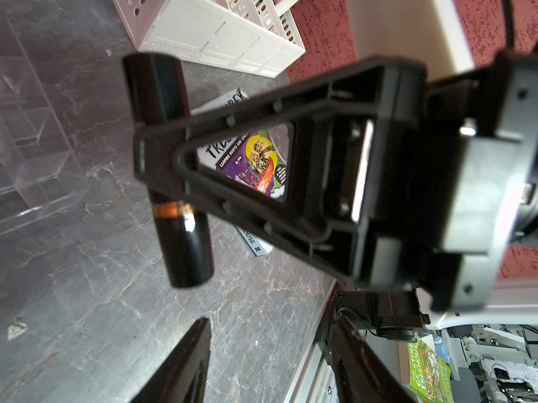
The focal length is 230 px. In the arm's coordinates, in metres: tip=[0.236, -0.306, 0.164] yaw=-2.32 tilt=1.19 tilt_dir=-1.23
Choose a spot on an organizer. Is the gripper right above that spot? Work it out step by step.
Organizer: at (227, 34)
Where the gripper would land: (271, 328)
Offset right in the image ≈ 0.010 m, ignoring height (the point only appears left of the landing spot because of the viewpoint)
Offset up in the image ≈ 0.331 m
Image right, in the arm's axes = (cos(yaw), sin(yaw)) = (cos(-2.32), sin(-2.32)) = (-0.681, -0.732)
Image up, in the arm's axes = (-sin(yaw), cos(yaw)) = (0.732, -0.681)
Move = offset right × image right + offset up × image up = 0.010 × (-0.681, -0.732) + 0.331 × (0.732, -0.681) = (0.235, -0.233) m
Target = tip + move = (0.236, -0.306) + (0.235, -0.233) = (0.471, -0.539) m
Distance to move = √(0.235² + (-0.233)²) = 0.331 m
Lined up (within 0.02 m)? 0.331 ≥ 0.02, so no
